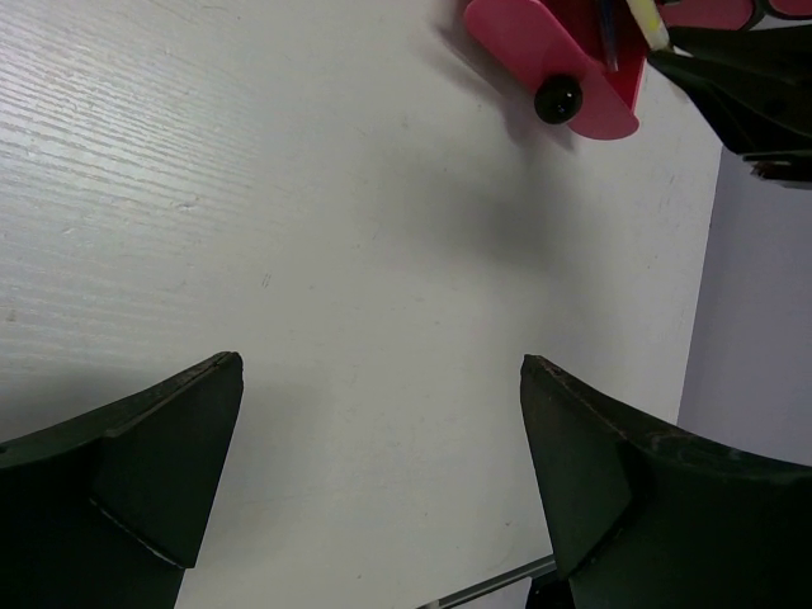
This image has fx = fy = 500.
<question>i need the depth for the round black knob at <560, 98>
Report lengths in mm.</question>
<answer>I'd estimate 318 mm.</answer>
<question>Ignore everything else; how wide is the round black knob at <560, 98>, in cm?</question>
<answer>Maybe 3.0 cm.</answer>
